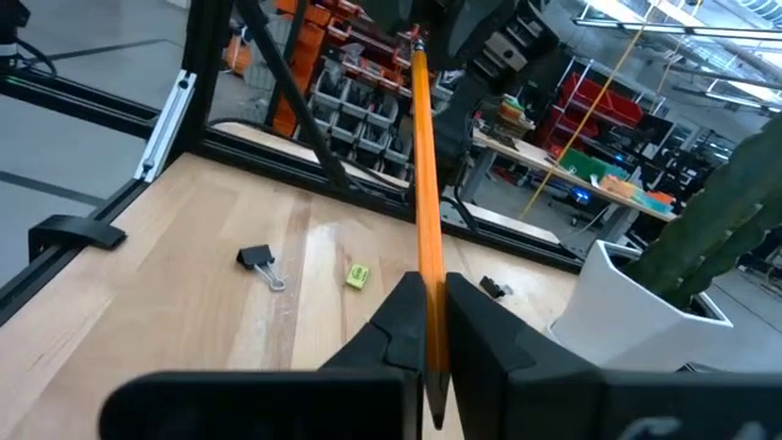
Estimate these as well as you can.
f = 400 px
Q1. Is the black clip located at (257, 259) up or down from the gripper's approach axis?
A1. It's down in the gripper's frame.

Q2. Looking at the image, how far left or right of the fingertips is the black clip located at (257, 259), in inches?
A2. Looks like 5.8 inches left.

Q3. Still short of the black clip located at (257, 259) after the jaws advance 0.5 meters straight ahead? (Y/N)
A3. N

